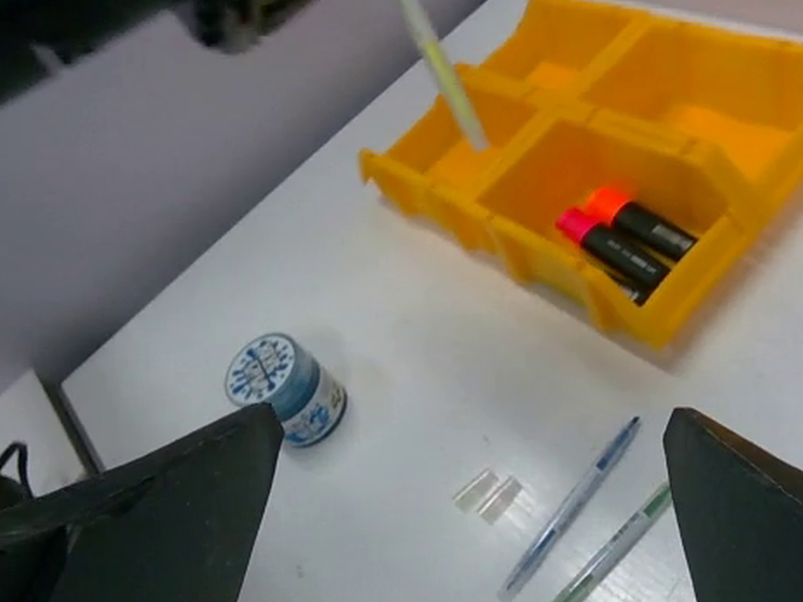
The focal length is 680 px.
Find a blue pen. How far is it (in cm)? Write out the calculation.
Pixel: (580, 495)
Edges: (502, 599), (638, 417)
Size in the image = sqrt((638 - 502)**2 + (599 - 417)**2) = 227 px
Real size ~ 14.3 cm
Distance from the camera = focal length * real size / size in the image = 680 * 14.3 / 227 = 42.8 cm
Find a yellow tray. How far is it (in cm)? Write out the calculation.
Pixel: (705, 120)
Edges: (502, 262), (701, 26)
Size in the image = sqrt((701 - 502)**2 + (262 - 26)**2) = 309 px
Real size ~ 24.6 cm
Distance from the camera = focal length * real size / size in the image = 680 * 24.6 / 309 = 54.1 cm
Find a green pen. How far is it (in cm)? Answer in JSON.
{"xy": [639, 523], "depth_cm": 40.8}
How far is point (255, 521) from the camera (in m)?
0.138
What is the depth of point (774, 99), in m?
0.524
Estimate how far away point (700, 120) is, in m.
0.581
